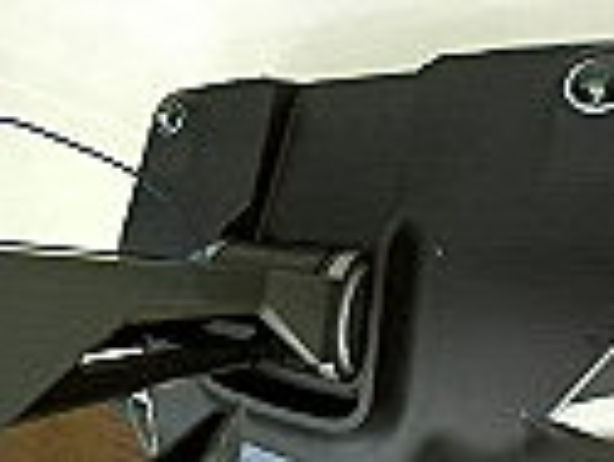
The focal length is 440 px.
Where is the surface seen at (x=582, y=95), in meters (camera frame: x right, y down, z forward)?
(0.255, -0.126, 0.407)

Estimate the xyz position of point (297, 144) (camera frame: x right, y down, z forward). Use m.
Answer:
(-0.013, -0.117, 0.603)

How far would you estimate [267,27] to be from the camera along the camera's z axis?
3.119ft

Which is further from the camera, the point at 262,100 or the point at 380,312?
the point at 262,100

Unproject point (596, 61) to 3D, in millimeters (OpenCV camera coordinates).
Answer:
(268, -157, 405)

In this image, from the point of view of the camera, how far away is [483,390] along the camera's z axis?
1.282 feet

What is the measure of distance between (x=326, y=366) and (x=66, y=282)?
9.51 inches

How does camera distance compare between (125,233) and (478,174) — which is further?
(125,233)

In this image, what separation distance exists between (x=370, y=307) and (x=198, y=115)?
40.2 cm

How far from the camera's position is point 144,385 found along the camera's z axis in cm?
26.8

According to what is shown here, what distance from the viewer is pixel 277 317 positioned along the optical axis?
1.116 ft

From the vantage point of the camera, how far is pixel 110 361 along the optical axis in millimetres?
259

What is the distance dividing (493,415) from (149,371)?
29.1 centimetres

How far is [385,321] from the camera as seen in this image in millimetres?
429

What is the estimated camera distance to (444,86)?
470 millimetres

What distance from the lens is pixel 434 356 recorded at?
0.410 m

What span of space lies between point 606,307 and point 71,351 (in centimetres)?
39.6

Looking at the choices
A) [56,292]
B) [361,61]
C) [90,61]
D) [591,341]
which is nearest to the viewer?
[56,292]

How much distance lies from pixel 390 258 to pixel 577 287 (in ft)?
0.533

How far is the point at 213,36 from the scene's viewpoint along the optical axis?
1.021 m

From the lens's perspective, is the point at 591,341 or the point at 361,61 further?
the point at 361,61

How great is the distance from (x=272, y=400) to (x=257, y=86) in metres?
0.406

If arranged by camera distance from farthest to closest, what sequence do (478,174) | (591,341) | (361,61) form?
(361,61), (478,174), (591,341)
